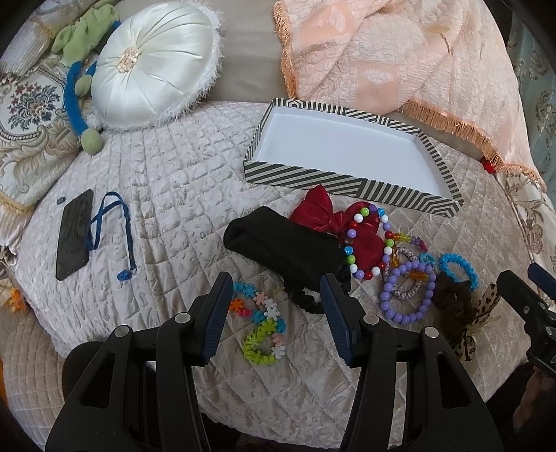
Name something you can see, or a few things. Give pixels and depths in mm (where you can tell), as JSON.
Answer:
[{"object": "red bow", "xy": [327, 216], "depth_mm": 227}, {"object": "black scrunchie", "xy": [309, 299], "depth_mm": 179}, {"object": "black pouch", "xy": [278, 243], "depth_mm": 182}, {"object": "flower-link bracelet", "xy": [264, 330]}, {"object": "multicolour bead bracelet", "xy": [368, 243]}]

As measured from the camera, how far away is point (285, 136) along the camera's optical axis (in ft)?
1.143

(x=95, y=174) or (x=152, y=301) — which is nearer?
(x=152, y=301)

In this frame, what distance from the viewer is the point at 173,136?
1.201ft

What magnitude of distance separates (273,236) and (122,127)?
0.487 meters

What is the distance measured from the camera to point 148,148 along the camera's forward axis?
1.126 feet

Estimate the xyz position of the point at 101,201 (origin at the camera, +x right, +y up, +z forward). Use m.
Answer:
(-0.284, 0.044, 0.264)

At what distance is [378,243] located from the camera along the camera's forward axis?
0.689 feet

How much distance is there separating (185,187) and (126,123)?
0.310 m

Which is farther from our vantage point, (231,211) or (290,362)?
(231,211)

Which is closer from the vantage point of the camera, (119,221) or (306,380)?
(306,380)

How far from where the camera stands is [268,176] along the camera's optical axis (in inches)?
10.42

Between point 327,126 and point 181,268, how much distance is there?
0.359 metres

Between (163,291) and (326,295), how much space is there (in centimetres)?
16.4

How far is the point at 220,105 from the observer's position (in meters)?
0.467

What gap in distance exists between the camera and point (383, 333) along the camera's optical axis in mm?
66

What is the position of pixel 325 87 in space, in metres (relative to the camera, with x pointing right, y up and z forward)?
(0.117, 0.325, 0.411)

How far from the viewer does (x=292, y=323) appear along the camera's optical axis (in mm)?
175
